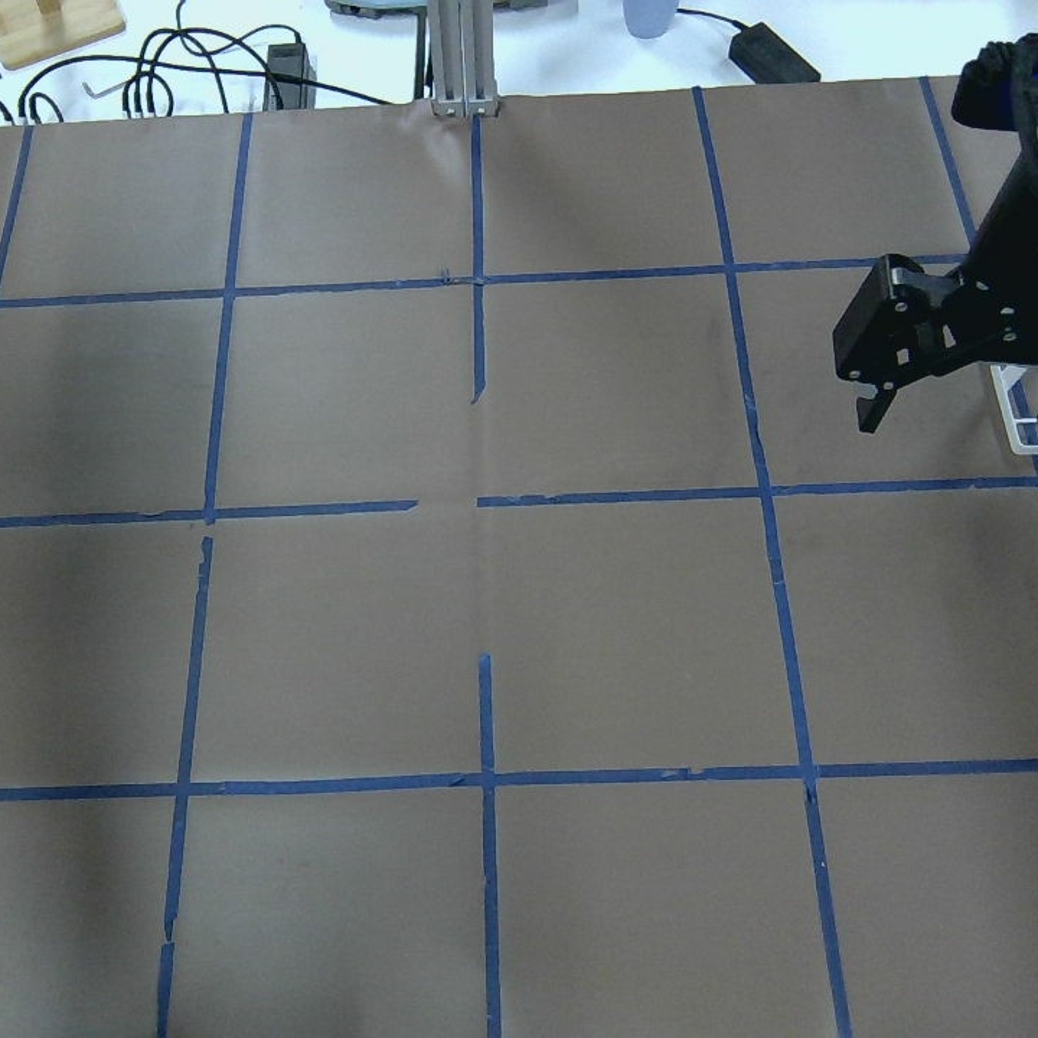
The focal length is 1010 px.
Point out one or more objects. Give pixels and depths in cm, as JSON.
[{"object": "black power adapter", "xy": [757, 52], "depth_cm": 116.2}, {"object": "blue cup on desk", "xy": [645, 19], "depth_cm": 118.9}, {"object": "black coiled cables on desk", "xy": [273, 52], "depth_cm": 121.6}, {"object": "aluminium frame post", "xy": [462, 45], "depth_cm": 98.5}]
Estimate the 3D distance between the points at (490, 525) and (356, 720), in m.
0.200
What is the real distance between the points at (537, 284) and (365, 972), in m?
0.627
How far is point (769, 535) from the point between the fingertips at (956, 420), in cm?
34.0
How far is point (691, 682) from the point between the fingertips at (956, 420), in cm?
34.3
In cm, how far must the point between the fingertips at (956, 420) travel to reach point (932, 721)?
35.1
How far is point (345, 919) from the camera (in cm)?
74.7
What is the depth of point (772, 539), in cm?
85.7
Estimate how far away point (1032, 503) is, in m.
0.860
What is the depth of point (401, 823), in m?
0.776
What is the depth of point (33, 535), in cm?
89.8
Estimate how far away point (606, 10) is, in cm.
122.8
